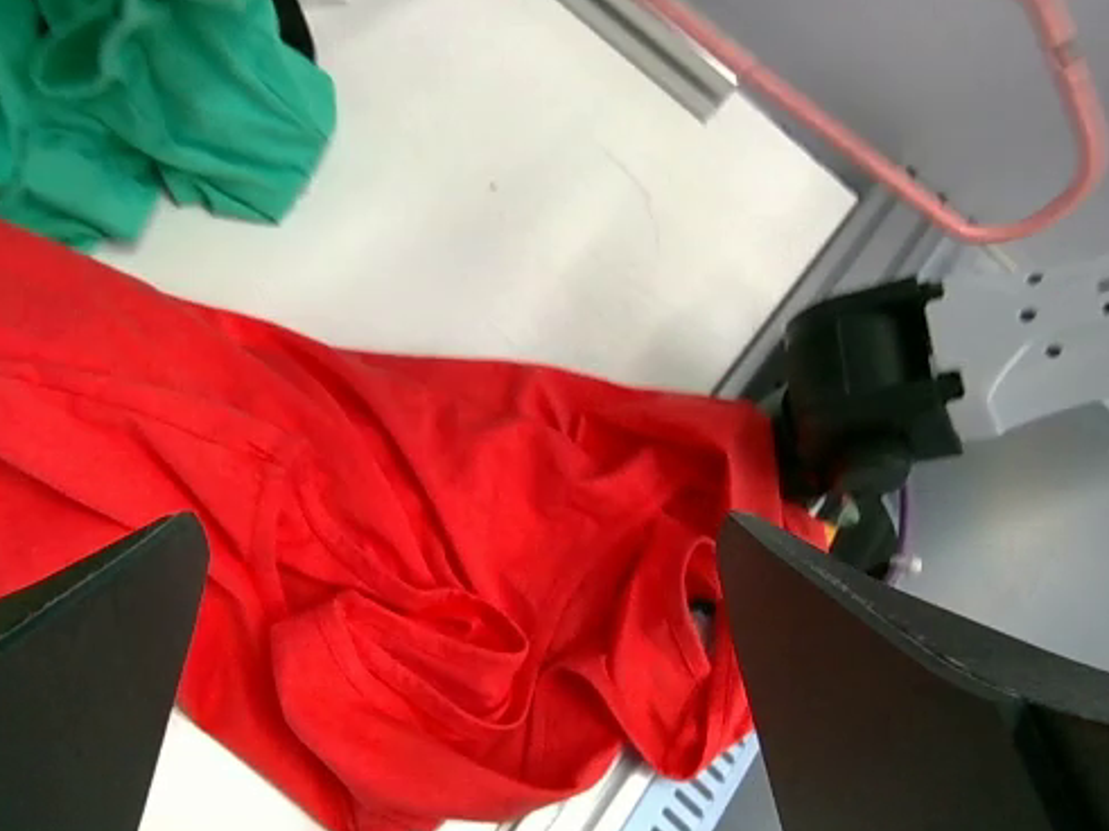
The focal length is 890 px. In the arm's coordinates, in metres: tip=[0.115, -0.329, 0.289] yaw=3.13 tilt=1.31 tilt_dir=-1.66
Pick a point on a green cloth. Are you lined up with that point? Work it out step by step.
Green cloth: pixel (80, 62)
Where the gripper would land, going straight down: (305, 705)
Gap right in the picture ≈ -0.130 m
Gap up in the picture ≈ 0.279 m
Picture right, in the arm's axes = (cos(yaw), sin(yaw)) = (cos(3.13), sin(3.13)) = (-1.000, 0.012)
Picture up, in the arm's axes = (-sin(yaw), cos(yaw)) = (-0.012, -1.000)
Move = gap right * picture right + gap up * picture up = -0.130 * (-1.000, 0.012) + 0.279 * (-0.012, -1.000) = (0.127, -0.281) m
Target = tip + move = (0.115, -0.329) + (0.127, -0.281) = (0.242, -0.610) m
Length of the move = sqrt(0.127^2 + (-0.281)^2) = 0.308 m
Lined up (within 0.02 m)? 0.308 >= 0.02, so no
